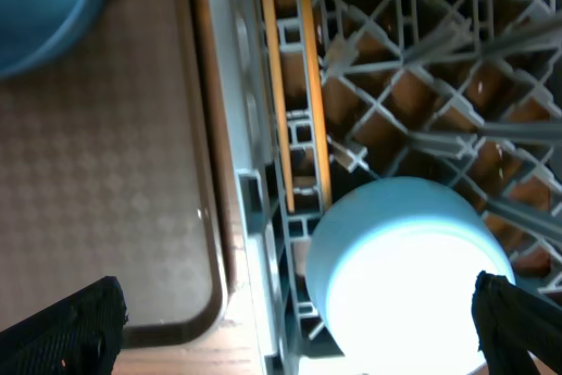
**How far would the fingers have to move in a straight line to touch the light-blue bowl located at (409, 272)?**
9.7 centimeters

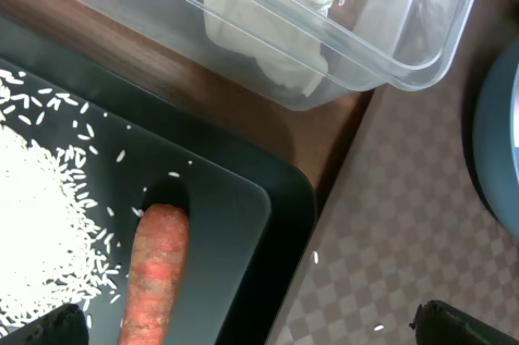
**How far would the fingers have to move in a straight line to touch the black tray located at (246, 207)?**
12.1 centimeters

